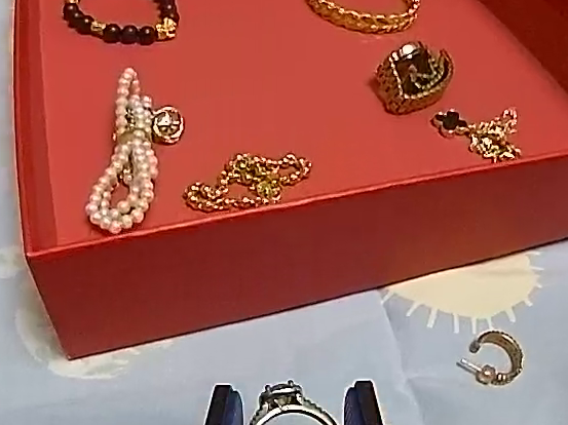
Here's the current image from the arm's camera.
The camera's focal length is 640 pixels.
Which side edge of the image, left or right, would the gold watch reach first if pushed sideways along the shortest route out?

right

Would the gold watch be left of centre in a horizontally flipped copy of this image?

yes

